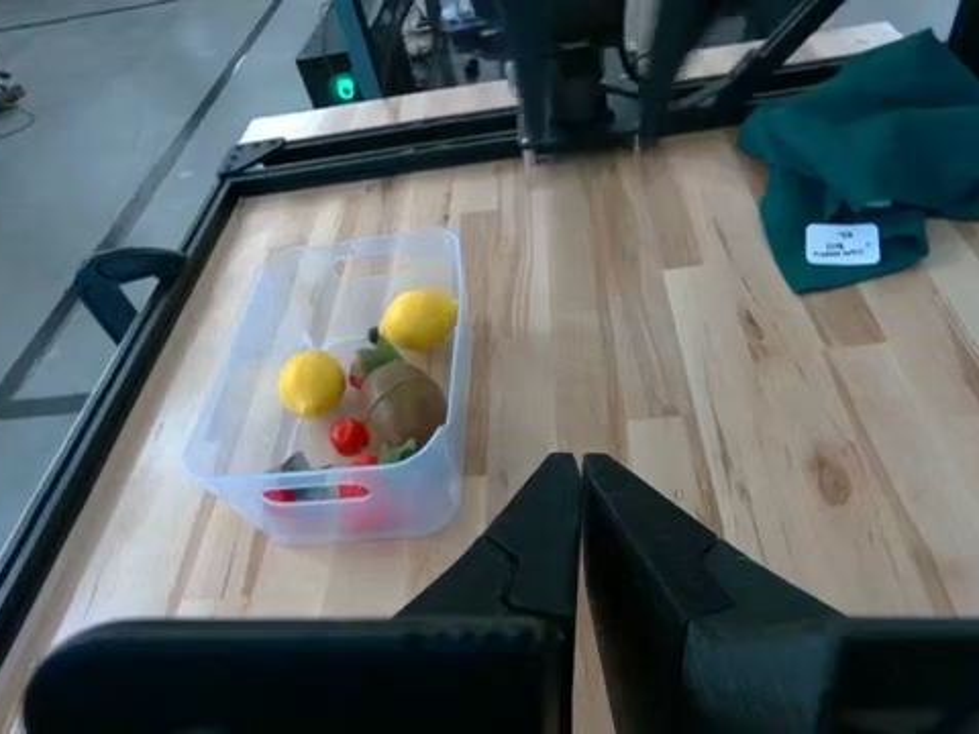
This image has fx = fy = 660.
<question>Is the yellow lemon at (417,325) broader than 3.5 in? Answer yes or no.</question>
<answer>No.</answer>
<question>What 3D move in camera directions (left/right, up/down, forward/back) takes the small red tomato at (349,437) to the position of the yellow lemon at (417,325)?</question>
<answer>Right by 1.4 in, then up by 2.8 in, then forward by 1.6 in.</answer>
